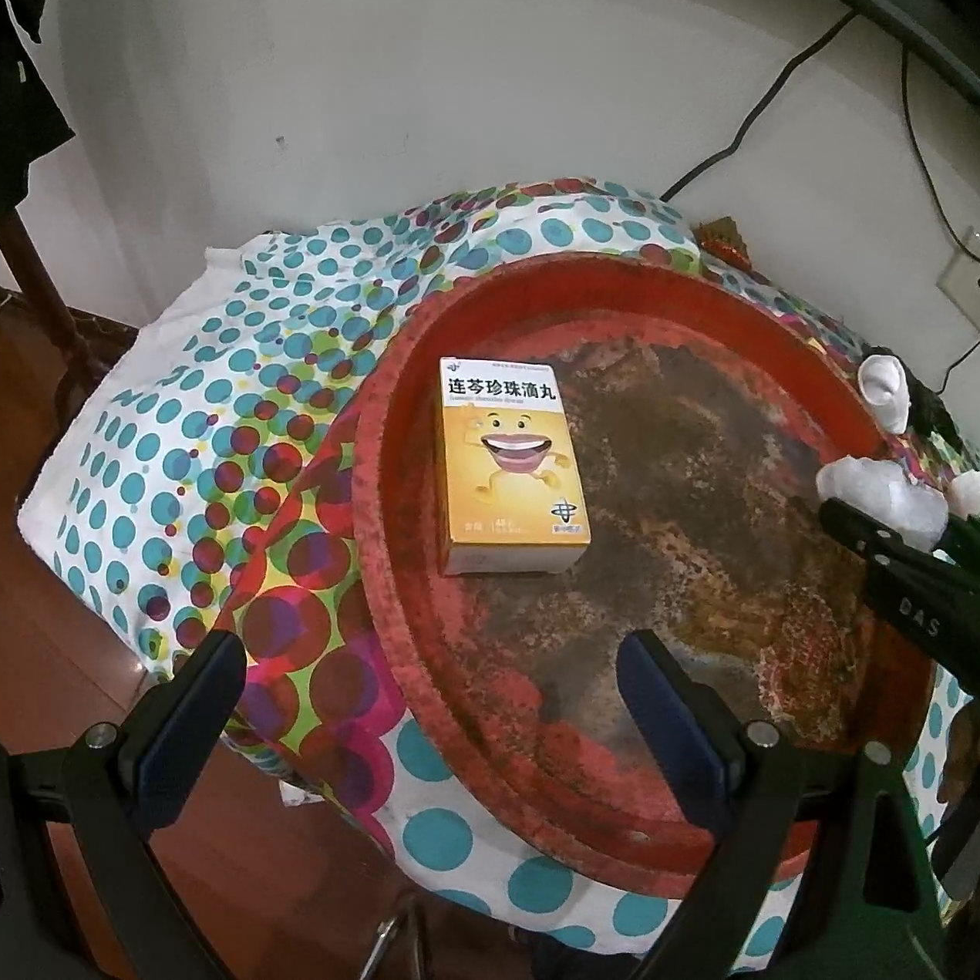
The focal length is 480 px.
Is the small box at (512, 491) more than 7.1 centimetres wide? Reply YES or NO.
NO
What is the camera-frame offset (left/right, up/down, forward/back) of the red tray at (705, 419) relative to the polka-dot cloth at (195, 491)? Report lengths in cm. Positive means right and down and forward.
(+32.8, -3.9, -8.6)
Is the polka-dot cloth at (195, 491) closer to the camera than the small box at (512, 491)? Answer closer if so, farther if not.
farther
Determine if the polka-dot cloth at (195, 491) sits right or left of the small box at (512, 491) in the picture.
left
